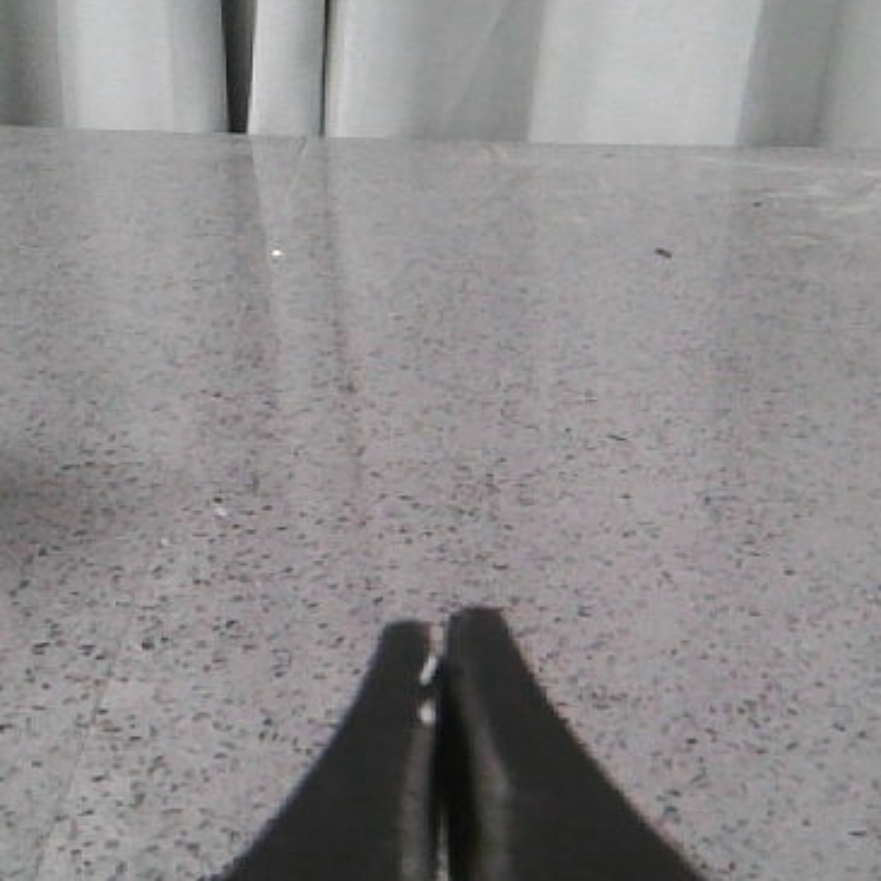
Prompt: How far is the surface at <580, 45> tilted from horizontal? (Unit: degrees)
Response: 90

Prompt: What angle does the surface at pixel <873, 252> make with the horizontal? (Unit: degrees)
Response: 0

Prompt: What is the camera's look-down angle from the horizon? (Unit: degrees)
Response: 28

